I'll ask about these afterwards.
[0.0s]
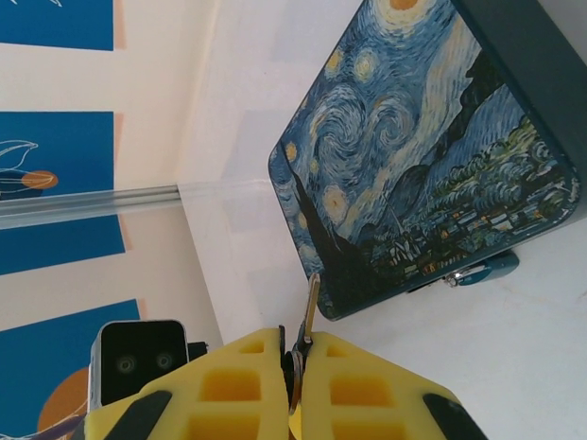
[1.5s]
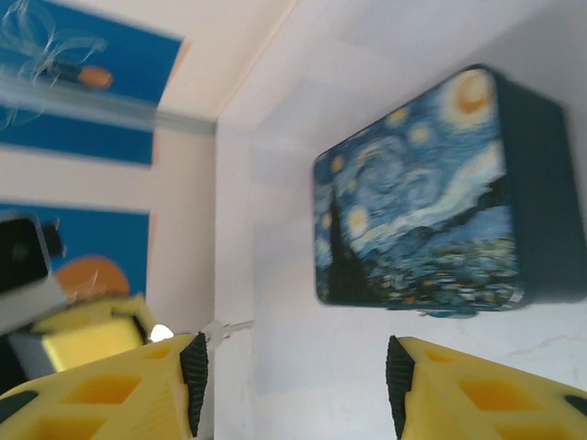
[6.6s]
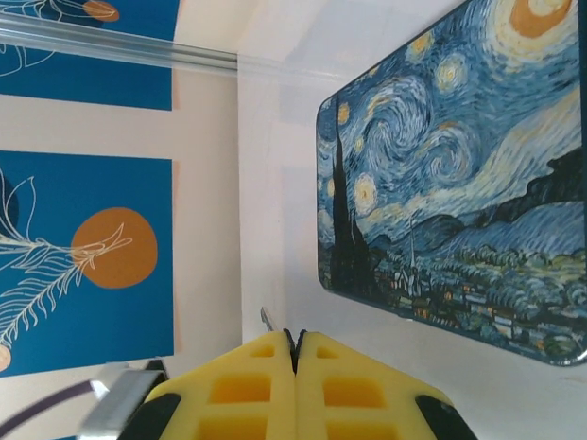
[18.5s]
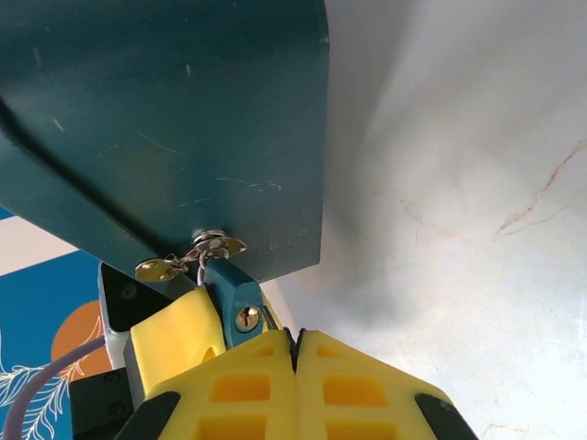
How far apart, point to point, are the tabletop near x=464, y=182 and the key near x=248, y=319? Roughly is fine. 0.08 metres
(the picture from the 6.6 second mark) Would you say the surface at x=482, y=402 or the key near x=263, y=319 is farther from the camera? the key near x=263, y=319
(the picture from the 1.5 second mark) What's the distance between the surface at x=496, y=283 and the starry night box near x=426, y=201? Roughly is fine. 0.06 metres
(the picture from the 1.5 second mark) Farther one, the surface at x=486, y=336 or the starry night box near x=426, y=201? the surface at x=486, y=336
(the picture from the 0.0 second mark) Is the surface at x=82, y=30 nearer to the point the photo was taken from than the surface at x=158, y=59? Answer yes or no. yes
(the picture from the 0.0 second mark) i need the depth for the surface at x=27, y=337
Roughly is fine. 0.66 metres
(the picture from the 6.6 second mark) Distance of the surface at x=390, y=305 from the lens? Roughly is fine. 0.18 metres
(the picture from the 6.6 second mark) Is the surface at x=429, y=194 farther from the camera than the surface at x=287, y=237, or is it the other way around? the surface at x=287, y=237
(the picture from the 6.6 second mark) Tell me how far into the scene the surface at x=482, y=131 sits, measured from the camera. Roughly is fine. 0.13 metres
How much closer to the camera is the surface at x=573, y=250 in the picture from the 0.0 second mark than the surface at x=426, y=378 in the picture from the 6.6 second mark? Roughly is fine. 0.08 metres
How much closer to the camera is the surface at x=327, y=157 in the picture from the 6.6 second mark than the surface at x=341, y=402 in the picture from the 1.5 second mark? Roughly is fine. 0.14 metres
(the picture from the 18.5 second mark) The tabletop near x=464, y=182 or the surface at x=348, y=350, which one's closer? the surface at x=348, y=350
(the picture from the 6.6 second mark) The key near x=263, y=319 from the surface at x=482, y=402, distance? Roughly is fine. 0.43 metres
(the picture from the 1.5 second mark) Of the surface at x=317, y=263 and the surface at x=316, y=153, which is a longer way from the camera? the surface at x=316, y=153
